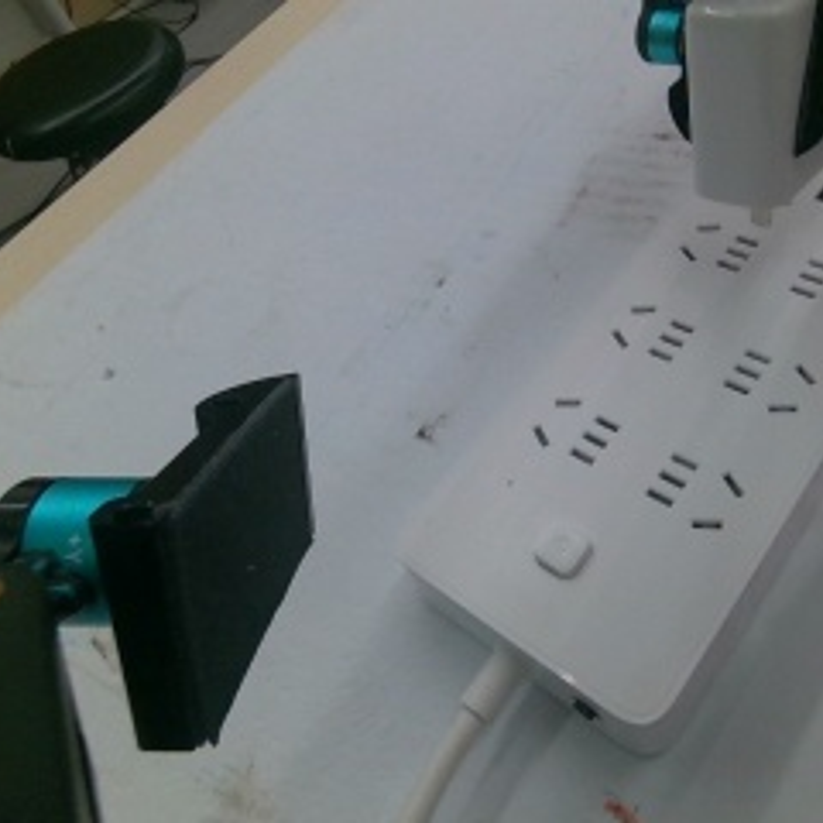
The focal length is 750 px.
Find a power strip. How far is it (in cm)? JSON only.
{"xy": [594, 550], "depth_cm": 19.4}
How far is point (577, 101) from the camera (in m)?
0.368
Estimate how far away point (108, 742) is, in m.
0.222
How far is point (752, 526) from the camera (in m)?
0.190
